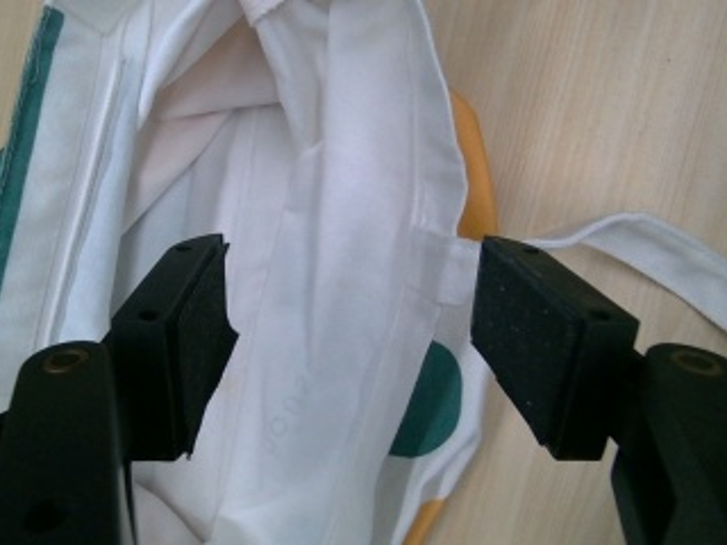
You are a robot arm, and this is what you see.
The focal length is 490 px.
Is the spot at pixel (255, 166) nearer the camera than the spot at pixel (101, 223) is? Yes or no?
no

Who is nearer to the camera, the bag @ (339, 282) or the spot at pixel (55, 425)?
the spot at pixel (55, 425)

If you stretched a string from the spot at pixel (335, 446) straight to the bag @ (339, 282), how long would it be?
7.7 cm

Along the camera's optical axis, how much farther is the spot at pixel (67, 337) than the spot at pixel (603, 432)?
11.4 cm

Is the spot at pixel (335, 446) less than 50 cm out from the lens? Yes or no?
yes

